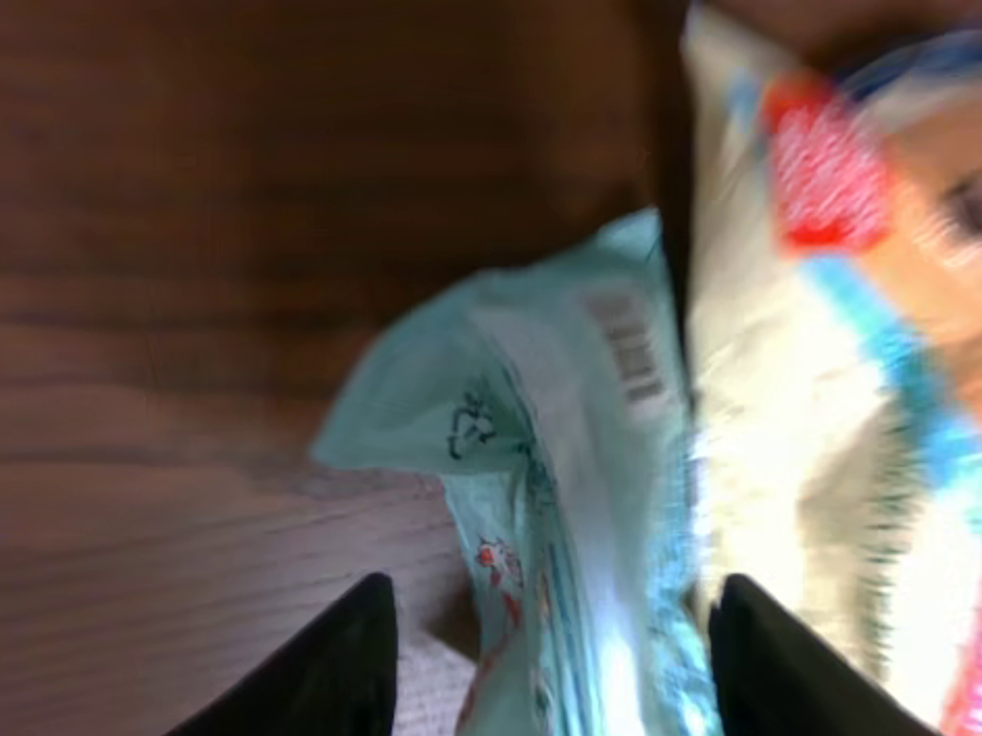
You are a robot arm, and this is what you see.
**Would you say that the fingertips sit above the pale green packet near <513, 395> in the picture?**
no

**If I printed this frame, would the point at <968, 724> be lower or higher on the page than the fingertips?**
lower

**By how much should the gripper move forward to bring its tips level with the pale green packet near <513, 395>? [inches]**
1

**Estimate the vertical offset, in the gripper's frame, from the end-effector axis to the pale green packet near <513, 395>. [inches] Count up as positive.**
1

